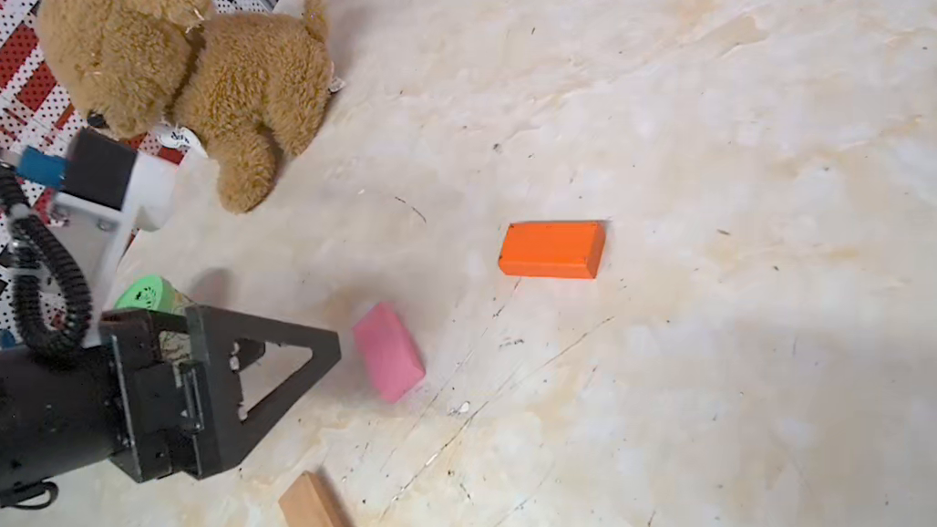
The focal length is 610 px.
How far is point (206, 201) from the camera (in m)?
0.634
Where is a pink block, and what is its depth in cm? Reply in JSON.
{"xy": [385, 341], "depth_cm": 40.3}
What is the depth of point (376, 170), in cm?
51.4
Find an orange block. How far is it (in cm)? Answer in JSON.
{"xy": [549, 250], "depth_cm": 36.3}
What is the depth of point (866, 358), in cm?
26.8
